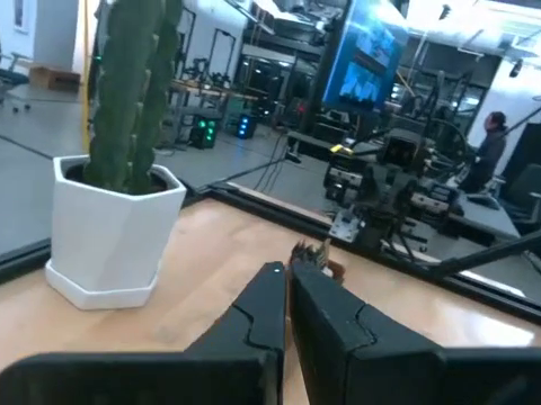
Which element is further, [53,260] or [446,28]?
[446,28]

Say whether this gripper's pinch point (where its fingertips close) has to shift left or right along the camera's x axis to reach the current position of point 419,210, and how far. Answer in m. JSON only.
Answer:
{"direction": "right", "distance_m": 0.218}

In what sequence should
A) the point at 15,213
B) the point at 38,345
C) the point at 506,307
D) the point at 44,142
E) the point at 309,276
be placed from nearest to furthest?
the point at 309,276, the point at 38,345, the point at 506,307, the point at 15,213, the point at 44,142

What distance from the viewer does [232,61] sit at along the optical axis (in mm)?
4479

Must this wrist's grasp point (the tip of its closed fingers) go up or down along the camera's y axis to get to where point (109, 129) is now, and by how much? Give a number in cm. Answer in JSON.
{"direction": "up", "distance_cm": 9.2}

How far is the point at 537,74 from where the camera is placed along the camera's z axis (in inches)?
171.00

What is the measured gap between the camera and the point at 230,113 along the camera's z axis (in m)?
4.563

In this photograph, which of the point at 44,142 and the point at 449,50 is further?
the point at 449,50

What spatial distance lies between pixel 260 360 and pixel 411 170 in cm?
56.6

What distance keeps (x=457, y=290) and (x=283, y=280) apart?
0.749 metres

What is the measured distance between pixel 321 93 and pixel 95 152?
42.29 inches

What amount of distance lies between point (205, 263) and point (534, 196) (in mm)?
4249

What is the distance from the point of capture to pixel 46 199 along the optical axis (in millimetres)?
2216

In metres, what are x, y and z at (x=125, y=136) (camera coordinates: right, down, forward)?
(-0.143, -0.065, 0.352)

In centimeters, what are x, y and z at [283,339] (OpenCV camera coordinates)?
(0.2, 2.5, 6.6)

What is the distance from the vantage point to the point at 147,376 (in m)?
0.035

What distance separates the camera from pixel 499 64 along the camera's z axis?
4.380 m

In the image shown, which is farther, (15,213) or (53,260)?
(15,213)

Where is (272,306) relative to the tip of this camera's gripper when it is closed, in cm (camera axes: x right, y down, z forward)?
(-0.4, 0.1, -3.5)

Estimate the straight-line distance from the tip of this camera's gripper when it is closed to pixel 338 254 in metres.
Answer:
0.645

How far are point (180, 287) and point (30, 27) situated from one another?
17.158 ft

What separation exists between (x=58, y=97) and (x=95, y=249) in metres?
5.138

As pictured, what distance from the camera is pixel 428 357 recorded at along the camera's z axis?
3.9 centimetres

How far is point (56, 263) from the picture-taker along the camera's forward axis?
1.239ft

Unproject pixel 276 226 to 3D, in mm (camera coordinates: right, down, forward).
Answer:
(12, 52, 786)

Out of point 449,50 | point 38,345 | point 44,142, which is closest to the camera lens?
point 38,345

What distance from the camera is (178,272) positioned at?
50.2cm
